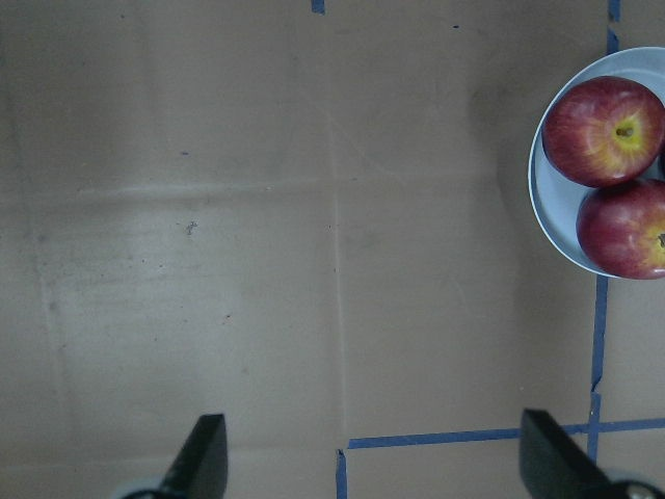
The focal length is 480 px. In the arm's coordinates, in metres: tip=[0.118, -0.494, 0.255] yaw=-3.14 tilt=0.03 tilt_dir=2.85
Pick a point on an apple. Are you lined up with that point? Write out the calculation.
Apple: pixel (604, 130)
Going straight down, the gripper lands at: (341, 284)
Offset right in the image ≈ 0.180 m
Offset up in the image ≈ 0.116 m
Image right, in the arm's axes = (cos(yaw), sin(yaw)) = (cos(-3.14), sin(-3.14)) = (-1.000, -0.002)
Image up, in the arm's axes = (-sin(yaw), cos(yaw)) = (0.002, -1.000)
Move = offset right × image right + offset up × image up = 0.180 × (-1.000, -0.002) + 0.116 × (0.002, -1.000) = (-0.180, -0.116) m
New position = tip + move = (0.118, -0.494) + (-0.180, -0.116) = (-0.062, -0.610) m
Length of the move = √((-0.180)² + (-0.116)²) = 0.214 m
Lined up (within 0.02 m)? 0.214 ≥ 0.02, so no
